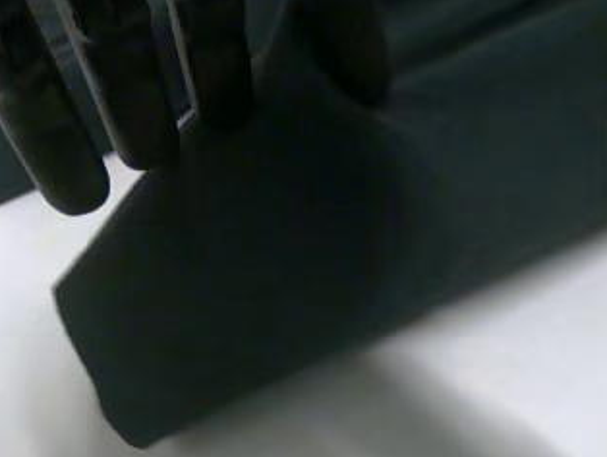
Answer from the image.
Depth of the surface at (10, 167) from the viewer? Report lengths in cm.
Approximately 31.8 centimetres

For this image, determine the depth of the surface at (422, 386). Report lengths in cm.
Approximately 18.3 centimetres

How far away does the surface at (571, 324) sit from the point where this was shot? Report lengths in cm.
Approximately 18.8 centimetres

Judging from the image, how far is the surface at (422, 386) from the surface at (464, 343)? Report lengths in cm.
Approximately 1.7 centimetres

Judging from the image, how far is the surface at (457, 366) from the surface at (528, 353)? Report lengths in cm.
Approximately 1.8 centimetres

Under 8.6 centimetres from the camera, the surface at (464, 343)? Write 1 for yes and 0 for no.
0

